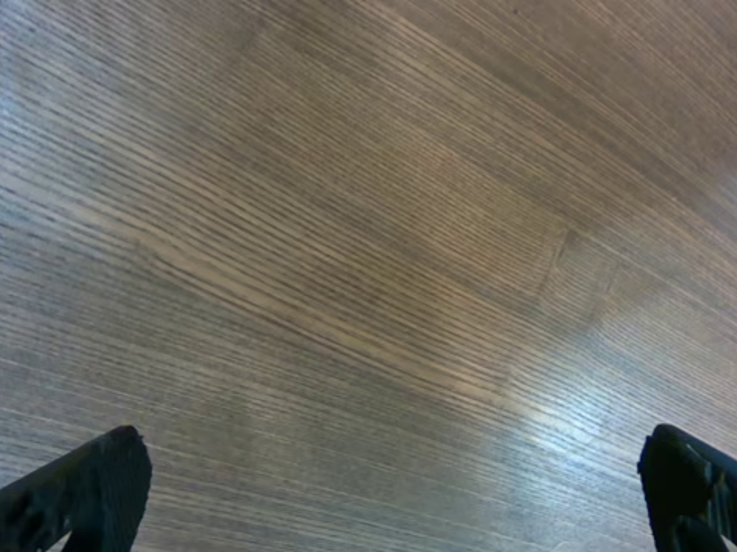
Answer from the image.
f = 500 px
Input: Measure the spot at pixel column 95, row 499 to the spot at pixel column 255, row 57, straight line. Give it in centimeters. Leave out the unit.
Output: 15.8
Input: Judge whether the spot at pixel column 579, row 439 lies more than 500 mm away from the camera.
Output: No.
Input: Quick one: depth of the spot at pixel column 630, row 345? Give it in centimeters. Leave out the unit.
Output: 25.4
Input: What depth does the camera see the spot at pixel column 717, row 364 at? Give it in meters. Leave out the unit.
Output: 0.277
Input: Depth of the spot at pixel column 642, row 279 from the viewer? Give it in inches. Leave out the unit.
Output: 10.1
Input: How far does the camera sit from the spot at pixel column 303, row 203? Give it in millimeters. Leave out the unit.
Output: 195
